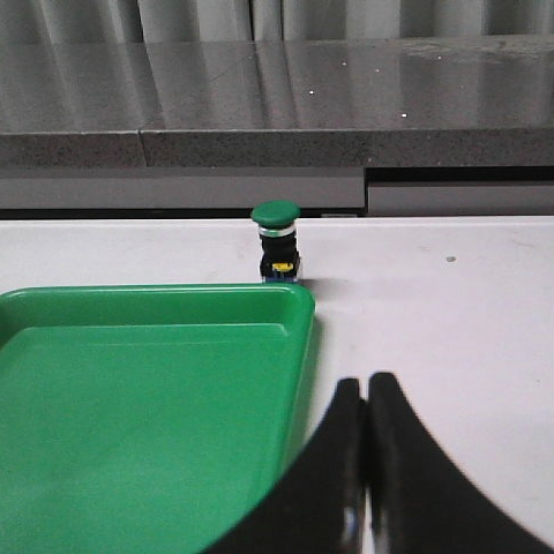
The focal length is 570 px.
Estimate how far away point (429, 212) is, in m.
0.613
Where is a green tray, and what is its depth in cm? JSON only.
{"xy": [147, 398], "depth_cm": 37.4}
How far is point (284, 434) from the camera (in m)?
0.312
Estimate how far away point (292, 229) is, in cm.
44.7
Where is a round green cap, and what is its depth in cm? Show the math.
Pixel: (277, 214)
Edge pixels: (252, 214), (299, 214)
Size in pixels = 299 - 252 = 47 px
Physical size ≈ 3.7 cm
Distance = focal length × physical size / size in pixels = 570 × 3.7 / 47 = 44.9 cm
